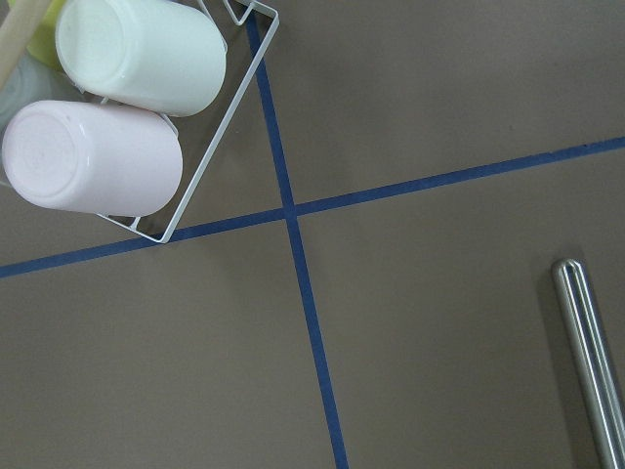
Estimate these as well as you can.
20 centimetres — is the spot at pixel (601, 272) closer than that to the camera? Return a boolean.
false

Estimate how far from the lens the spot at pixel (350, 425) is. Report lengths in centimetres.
I'd say 37.8 centimetres.

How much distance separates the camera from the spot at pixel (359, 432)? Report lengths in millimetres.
The camera is 378 millimetres from the spot at pixel (359, 432).

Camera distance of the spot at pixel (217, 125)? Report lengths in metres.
Roughly 0.400 metres from the viewpoint.

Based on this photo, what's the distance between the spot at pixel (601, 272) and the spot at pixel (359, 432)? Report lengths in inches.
Estimated: 9.7 inches.

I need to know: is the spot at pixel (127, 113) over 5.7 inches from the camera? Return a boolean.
true

